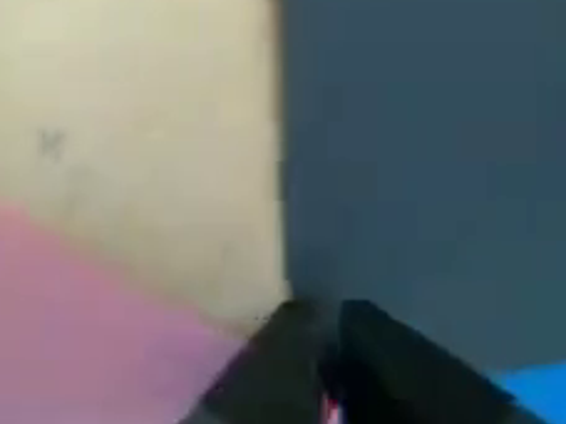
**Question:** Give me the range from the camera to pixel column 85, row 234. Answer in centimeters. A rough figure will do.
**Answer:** 9 cm

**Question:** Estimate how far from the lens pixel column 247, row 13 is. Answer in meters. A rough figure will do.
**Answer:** 0.09 m

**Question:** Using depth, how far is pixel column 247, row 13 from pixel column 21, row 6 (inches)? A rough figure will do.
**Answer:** 1 in

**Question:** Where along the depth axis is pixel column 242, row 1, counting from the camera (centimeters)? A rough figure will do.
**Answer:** 9 cm

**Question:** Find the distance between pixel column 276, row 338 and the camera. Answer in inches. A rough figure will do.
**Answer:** 4 in

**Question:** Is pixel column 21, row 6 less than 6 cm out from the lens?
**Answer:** no

